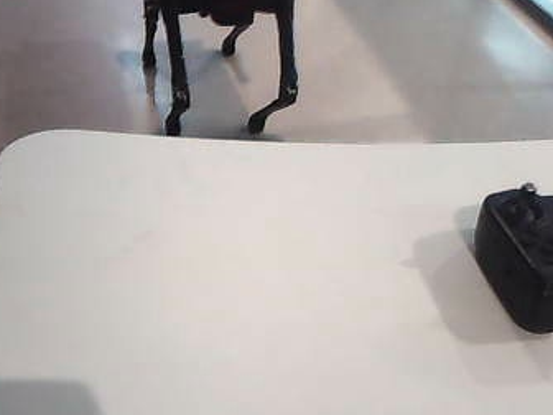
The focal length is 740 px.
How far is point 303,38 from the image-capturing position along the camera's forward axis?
251.7 cm

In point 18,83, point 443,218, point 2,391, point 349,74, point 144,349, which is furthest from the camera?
point 349,74

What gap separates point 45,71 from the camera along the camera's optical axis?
2.205 meters

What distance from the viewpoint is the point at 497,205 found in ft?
1.622

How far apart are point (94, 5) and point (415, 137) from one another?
4.164 feet

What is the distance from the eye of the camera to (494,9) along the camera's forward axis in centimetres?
285.0

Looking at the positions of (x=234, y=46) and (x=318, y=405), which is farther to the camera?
(x=234, y=46)

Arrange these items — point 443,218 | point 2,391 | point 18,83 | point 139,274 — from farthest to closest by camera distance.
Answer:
point 18,83 > point 443,218 > point 139,274 > point 2,391

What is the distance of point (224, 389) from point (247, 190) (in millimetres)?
191

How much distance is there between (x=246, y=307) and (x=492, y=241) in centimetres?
16.5

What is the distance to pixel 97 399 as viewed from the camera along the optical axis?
15.21 inches

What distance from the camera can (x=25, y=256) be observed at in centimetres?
47.5

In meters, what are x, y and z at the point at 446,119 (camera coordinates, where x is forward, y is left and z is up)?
(2.123, -0.481, 0.248)

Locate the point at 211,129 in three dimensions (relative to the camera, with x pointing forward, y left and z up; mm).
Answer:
(1997, 173, 208)

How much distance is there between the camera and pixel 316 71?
2.322 meters

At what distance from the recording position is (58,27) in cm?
246.2

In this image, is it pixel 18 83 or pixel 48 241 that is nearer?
pixel 48 241

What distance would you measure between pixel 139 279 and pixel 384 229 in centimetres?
17.7

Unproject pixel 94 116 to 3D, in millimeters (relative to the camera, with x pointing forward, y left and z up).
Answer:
(2015, 486, 243)

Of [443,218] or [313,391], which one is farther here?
[443,218]

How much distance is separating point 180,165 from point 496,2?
8.560 feet

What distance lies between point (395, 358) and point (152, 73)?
1.926m

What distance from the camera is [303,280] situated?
47.6cm
